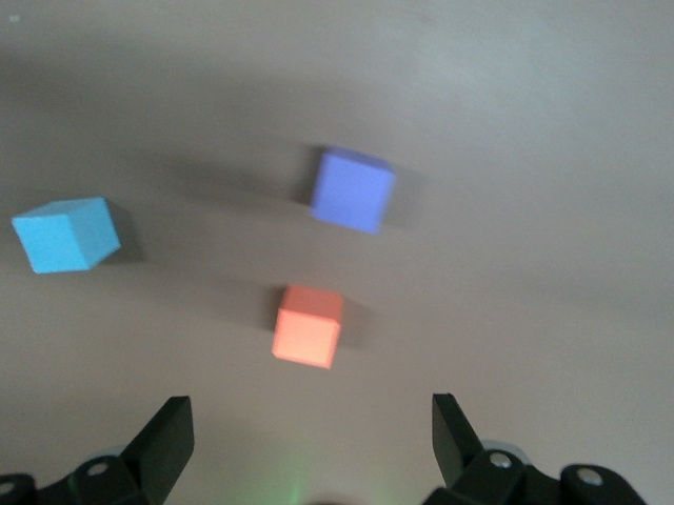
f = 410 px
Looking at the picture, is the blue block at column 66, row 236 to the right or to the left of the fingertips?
left
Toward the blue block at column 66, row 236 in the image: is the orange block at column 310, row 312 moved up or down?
up
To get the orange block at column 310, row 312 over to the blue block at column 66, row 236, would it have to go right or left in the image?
left
